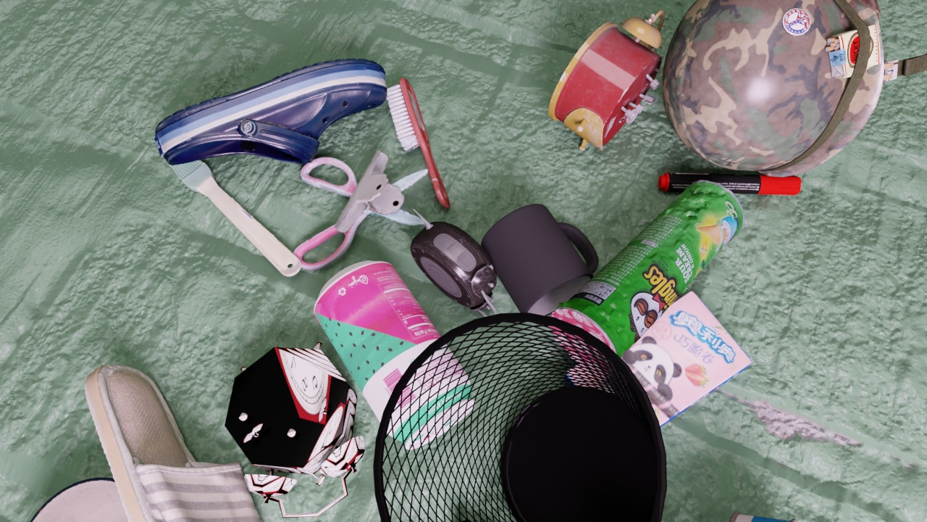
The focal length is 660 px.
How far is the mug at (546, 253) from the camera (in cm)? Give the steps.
Opposite edges: (513, 211), (570, 298)
Real span across the view ≈ 10.4 cm
Apparent span = √((570 - 513)² + (298 - 211)²) = 104 px
Distance from the camera = focal length × real span / apparent span = 660 × 10.4 / 104 = 66.0 cm
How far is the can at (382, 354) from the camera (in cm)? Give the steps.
Opposite edges: (341, 269), (446, 432)
Real span across the view ≈ 18.0 cm
Apparent span = √((446 - 341)² + (432 - 269)²) = 194 px
Distance from the camera = focal length × real span / apparent span = 660 × 18.0 / 194 = 61.2 cm
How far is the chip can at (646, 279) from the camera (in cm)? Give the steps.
Opposite edges: (585, 331), (733, 195)
Real span across the view ≈ 19.1 cm
Apparent span = √((733 - 585)² + (331 - 195)²) = 201 px
Distance from the camera = focal length × real span / apparent span = 660 × 19.1 / 201 = 62.7 cm
